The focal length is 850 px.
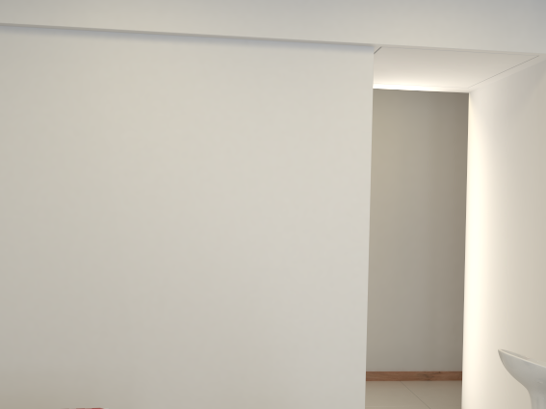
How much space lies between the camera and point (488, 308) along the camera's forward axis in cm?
645

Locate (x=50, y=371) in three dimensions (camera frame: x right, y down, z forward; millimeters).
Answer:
(-1286, 972, 5083)

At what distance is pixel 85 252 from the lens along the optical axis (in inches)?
201

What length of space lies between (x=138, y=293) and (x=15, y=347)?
0.75m

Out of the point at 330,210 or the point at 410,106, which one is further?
the point at 410,106

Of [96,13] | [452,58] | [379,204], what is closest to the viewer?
[96,13]

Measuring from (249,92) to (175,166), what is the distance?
63 cm

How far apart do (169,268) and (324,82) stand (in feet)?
4.78

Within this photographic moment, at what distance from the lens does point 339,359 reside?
205 inches

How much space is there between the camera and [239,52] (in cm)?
517

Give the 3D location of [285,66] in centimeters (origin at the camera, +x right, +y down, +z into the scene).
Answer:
(8, -84, 519)

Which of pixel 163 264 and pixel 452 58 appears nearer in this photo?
pixel 163 264

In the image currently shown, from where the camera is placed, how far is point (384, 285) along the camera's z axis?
8721 millimetres

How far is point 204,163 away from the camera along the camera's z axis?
5.15m

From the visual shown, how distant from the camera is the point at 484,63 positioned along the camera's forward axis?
564 centimetres

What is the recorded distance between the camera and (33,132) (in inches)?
200

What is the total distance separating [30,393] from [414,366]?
4690 mm

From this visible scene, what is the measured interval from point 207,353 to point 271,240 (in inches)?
30.5

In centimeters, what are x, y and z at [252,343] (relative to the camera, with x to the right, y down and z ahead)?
(-12, 83, 517)

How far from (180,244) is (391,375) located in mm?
4261

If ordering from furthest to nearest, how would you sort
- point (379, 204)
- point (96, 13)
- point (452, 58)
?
point (379, 204) → point (452, 58) → point (96, 13)

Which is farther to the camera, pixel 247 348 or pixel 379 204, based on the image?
pixel 379 204

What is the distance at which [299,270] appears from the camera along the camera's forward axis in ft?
17.0
